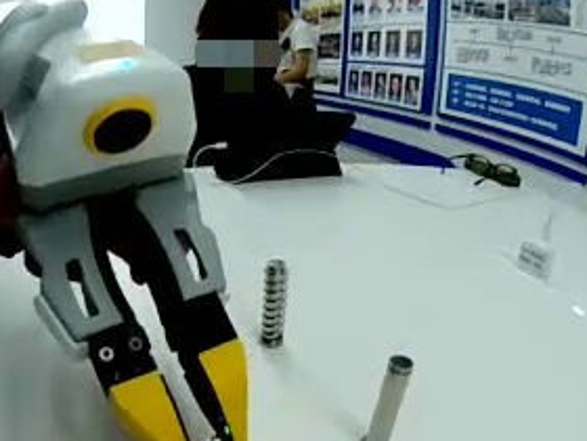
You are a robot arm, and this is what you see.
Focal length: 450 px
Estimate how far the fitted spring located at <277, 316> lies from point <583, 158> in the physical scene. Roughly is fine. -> Just about 2256 millimetres.
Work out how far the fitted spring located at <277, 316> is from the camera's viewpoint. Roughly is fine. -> Its depth is about 277 millimetres.
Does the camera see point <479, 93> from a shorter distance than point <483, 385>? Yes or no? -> no
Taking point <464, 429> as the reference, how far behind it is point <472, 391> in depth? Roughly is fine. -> Estimated 34 millimetres.
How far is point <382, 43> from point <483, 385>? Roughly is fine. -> It comes to 3442 millimetres.
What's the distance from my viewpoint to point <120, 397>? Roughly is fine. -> The camera is 140 millimetres from point <120, 397>.
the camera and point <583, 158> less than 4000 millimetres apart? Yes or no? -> yes
